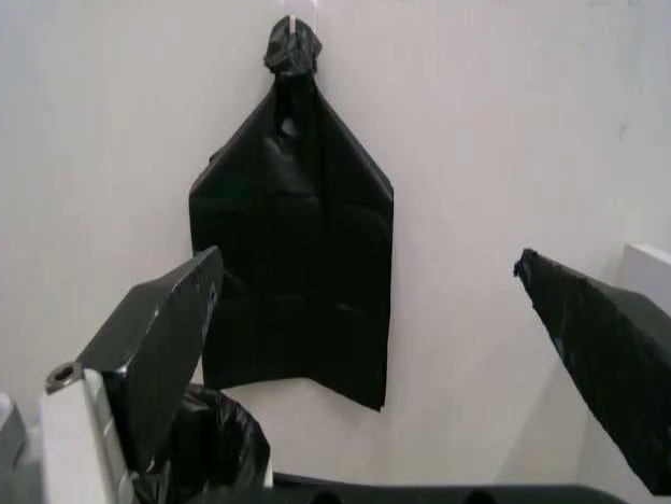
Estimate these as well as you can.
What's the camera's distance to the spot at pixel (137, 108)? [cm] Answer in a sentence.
Seen from the camera, the spot at pixel (137, 108) lies at a depth of 53.1 cm.
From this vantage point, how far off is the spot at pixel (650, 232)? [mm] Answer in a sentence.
The estimated depth of the spot at pixel (650, 232) from the camera is 484 mm.
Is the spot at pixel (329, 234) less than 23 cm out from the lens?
No
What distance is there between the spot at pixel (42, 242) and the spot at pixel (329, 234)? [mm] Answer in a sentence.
The actual distance between the spot at pixel (42, 242) and the spot at pixel (329, 234) is close to 515 mm.
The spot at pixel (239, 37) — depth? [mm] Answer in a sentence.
From where the picture was taken, the spot at pixel (239, 37) is about 493 mm away.
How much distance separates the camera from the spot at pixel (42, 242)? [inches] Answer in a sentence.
The spot at pixel (42, 242) appears at a camera distance of 23.5 in.
